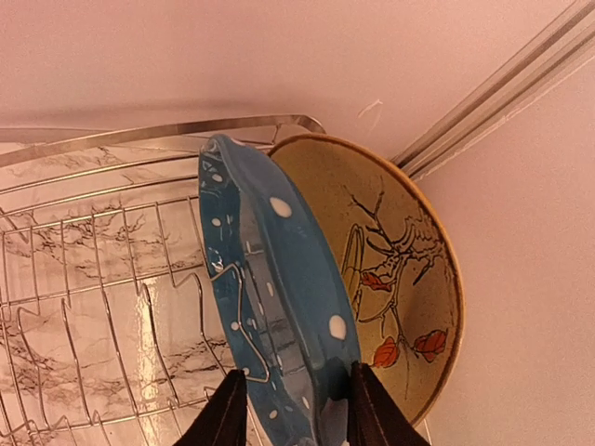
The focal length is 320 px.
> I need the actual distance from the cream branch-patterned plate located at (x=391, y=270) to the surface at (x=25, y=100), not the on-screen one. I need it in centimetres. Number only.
36.3
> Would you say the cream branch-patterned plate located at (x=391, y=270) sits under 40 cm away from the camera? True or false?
True.
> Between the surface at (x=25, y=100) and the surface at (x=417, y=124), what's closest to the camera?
surface at (x=25, y=100)
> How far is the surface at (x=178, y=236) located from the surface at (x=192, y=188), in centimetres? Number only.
5.2
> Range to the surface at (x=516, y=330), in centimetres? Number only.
25.0
